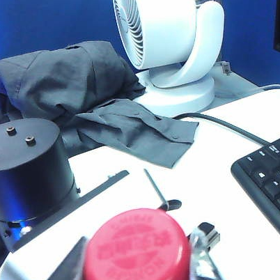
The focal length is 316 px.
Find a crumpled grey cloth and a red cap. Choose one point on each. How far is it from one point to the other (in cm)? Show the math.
Crumpled grey cloth: pixel (74, 93), depth ≈ 50.5 cm
Red cap: pixel (137, 249), depth ≈ 8.5 cm
Gap across the image ≈ 16.2 cm
Depth gap = 50.5 - 8.5 = 42.0 cm
Distance = √(gap across the image² + depth gap²) = √(16.2² + 42.0²) = 45.0 cm
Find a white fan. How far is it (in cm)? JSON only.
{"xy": [165, 23], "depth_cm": 52.9}
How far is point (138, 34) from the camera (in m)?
0.564
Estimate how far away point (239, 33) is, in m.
0.747
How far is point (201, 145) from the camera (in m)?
0.491
